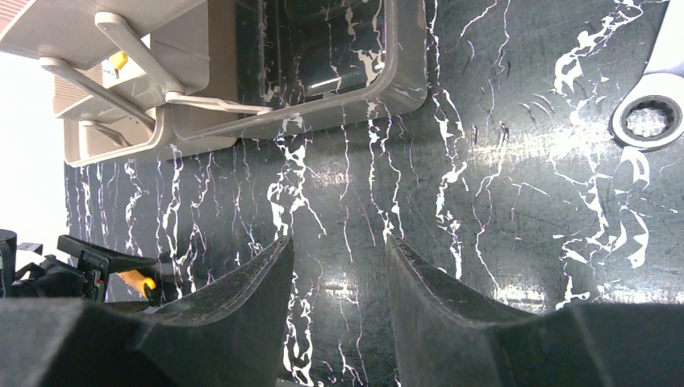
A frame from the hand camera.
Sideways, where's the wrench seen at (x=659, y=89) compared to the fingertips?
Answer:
19.9 centimetres right
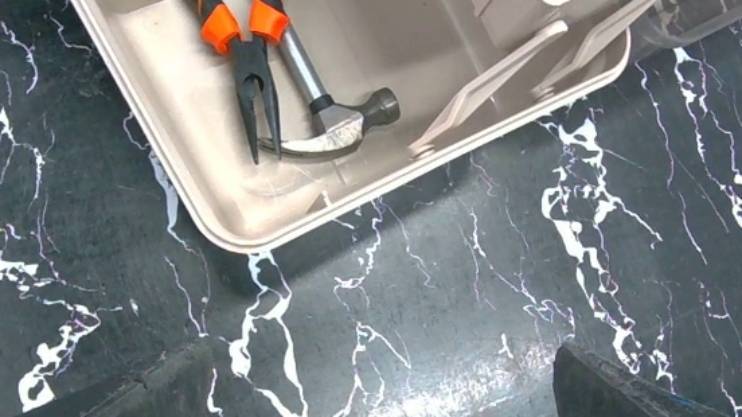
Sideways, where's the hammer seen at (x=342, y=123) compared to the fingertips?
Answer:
2.4 centimetres left
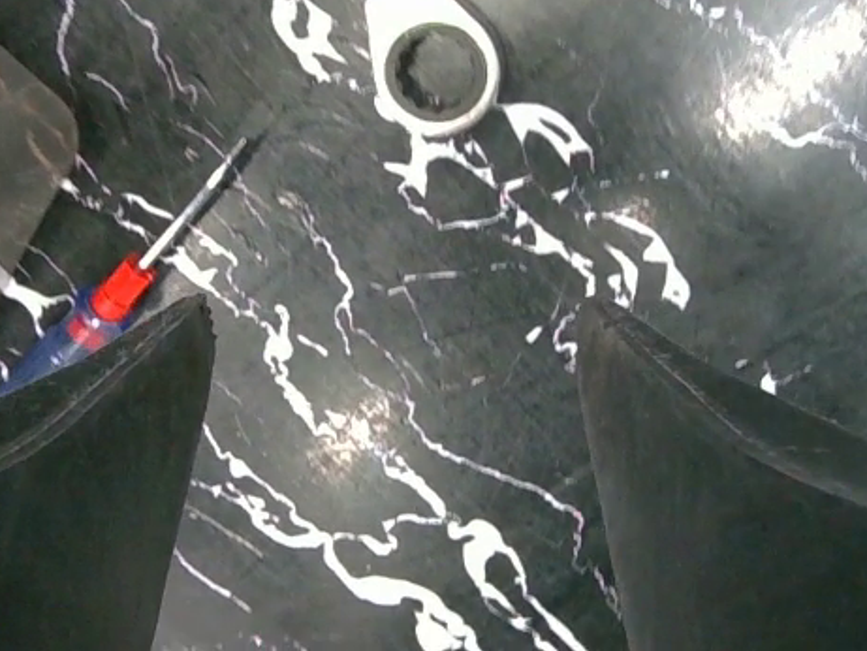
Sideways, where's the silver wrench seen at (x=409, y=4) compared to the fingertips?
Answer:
1.1 centimetres right
